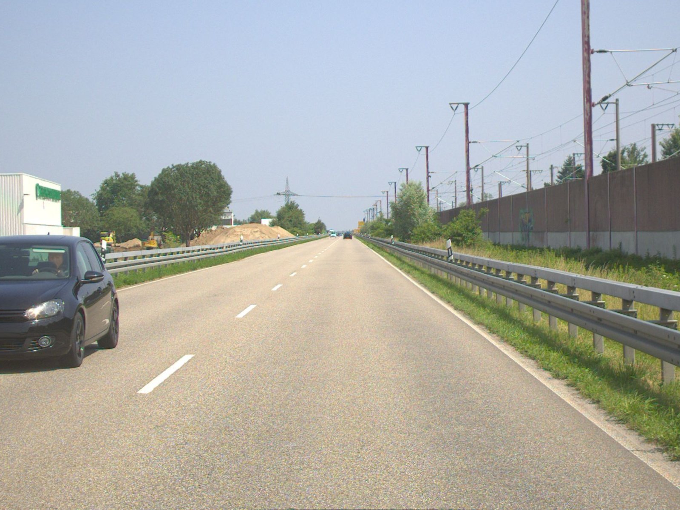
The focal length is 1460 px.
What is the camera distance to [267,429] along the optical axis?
11.3 m

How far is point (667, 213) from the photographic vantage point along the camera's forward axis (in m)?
46.9

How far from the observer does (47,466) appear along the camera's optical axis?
9459 millimetres

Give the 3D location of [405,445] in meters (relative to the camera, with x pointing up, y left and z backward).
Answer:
(-1.35, -0.47, -10.38)

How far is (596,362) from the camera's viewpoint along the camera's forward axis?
1621 centimetres

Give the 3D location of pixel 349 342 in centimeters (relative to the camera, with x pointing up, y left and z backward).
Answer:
(-118, -13, -1964)

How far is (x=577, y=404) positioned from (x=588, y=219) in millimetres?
51249

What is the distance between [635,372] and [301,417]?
3992mm

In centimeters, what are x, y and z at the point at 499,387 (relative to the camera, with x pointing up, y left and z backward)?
(-129, -156, -1423)

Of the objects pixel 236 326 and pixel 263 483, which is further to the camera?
pixel 236 326

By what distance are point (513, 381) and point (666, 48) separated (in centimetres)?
4718

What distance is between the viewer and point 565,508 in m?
8.09

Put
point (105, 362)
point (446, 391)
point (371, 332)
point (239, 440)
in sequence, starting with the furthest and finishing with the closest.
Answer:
point (371, 332)
point (105, 362)
point (446, 391)
point (239, 440)

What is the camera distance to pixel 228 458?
9727 millimetres

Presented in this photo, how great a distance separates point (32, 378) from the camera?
48.8 feet

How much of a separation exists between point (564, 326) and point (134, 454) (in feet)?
41.4

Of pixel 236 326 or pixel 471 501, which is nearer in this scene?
pixel 471 501

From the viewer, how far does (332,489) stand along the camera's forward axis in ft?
28.3

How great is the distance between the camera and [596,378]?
14.1 metres

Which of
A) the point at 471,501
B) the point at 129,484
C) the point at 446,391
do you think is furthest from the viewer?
the point at 446,391

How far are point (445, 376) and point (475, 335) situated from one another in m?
5.88

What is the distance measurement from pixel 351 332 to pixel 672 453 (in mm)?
11847

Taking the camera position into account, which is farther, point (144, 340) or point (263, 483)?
point (144, 340)
